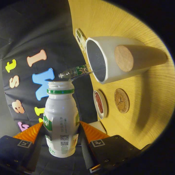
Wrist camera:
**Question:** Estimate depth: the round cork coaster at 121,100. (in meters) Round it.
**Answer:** 0.23 m.

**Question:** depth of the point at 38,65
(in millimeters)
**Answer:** 631 mm.

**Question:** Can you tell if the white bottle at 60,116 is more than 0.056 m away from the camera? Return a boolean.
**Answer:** True

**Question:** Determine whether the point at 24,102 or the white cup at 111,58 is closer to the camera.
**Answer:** The white cup at 111,58.

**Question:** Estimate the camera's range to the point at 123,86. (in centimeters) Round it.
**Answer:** 22 cm.

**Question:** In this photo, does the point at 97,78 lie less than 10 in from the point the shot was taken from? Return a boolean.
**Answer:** True

